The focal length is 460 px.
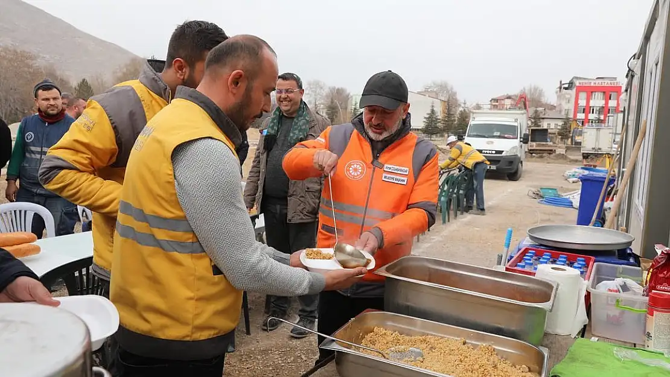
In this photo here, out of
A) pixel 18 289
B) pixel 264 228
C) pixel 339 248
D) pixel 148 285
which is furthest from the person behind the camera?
pixel 264 228

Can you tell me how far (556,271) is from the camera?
1.83 metres

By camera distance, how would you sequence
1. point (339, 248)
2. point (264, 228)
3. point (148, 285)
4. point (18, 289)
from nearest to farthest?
point (18, 289) < point (148, 285) < point (339, 248) < point (264, 228)

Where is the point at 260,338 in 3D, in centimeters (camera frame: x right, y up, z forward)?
(-65, -131, 399)

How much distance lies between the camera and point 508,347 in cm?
158

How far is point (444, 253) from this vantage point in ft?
23.5

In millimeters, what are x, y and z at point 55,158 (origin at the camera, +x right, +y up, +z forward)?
(-1217, 129, 1993)

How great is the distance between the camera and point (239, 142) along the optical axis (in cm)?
151

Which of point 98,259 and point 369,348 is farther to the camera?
point 98,259

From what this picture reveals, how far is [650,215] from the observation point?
3.72 metres

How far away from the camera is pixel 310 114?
13.9 ft

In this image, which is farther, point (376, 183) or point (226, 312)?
point (376, 183)

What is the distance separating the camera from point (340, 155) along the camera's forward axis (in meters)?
2.42

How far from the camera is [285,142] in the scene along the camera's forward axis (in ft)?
13.5

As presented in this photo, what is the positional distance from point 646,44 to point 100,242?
22.5ft

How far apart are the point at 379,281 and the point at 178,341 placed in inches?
43.6

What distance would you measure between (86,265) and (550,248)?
2.89 meters

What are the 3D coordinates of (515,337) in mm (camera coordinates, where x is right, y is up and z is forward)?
(635, -525, 1610)

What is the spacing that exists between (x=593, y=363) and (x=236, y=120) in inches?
57.1

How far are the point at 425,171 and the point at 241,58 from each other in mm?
1214

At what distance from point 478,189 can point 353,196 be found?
8476 millimetres

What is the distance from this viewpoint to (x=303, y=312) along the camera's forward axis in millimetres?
4074

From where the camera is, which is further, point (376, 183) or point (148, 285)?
point (376, 183)
